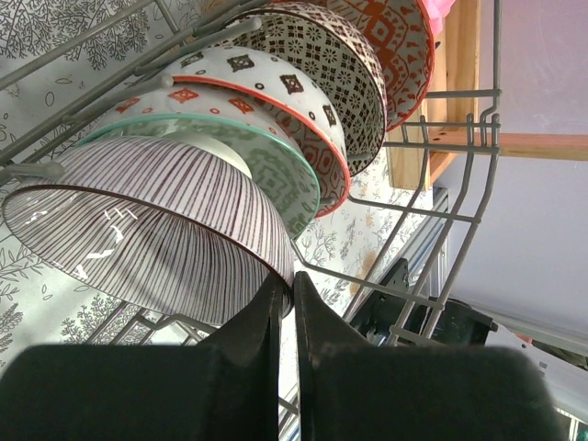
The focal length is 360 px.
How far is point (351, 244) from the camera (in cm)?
45.6
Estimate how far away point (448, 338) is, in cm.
42.9
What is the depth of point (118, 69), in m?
0.208
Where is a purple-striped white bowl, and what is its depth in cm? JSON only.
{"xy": [152, 220], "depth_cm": 17.7}
